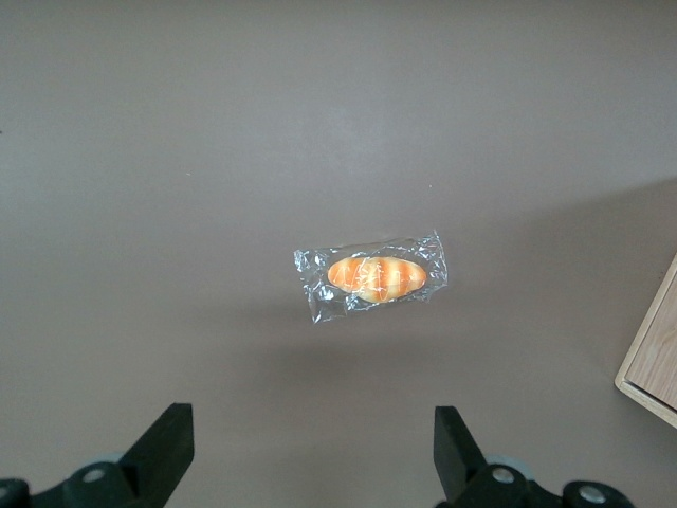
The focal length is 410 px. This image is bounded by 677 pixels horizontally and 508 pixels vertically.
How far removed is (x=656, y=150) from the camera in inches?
21.62

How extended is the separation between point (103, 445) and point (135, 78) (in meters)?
0.523

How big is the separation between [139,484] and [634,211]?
65.4 cm

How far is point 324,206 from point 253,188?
0.325 feet

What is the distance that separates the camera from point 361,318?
0.577 meters

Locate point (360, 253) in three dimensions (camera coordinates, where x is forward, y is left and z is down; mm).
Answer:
(562, -26, -8)

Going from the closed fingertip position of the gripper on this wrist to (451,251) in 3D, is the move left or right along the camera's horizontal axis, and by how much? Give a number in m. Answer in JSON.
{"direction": "right", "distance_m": 0.164}

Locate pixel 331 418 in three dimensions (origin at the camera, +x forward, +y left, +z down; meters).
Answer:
(0.594, 0.014, 0.231)

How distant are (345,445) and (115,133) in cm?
54.0

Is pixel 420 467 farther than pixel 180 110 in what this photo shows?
Yes

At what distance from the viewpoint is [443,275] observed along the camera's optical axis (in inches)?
22.44

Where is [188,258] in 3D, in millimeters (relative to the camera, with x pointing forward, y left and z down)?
(569, 212, -1)

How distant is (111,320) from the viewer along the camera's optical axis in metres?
0.579

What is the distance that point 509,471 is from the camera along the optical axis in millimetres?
101

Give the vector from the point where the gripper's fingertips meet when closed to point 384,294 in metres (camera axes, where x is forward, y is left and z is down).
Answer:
(0.401, -0.071, -0.004)

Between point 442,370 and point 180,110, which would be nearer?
point 180,110

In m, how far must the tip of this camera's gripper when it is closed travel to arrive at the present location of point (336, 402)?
0.455

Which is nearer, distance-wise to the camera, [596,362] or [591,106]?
[591,106]

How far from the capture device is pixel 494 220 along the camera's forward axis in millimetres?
563

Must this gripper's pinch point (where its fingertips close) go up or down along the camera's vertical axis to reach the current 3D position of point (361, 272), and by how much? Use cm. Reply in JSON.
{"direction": "up", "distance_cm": 3.5}

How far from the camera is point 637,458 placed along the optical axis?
1.978ft

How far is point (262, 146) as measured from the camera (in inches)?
21.64

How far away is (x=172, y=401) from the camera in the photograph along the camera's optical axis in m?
0.592

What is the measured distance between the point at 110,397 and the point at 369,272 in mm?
419

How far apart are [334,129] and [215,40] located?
0.192 metres
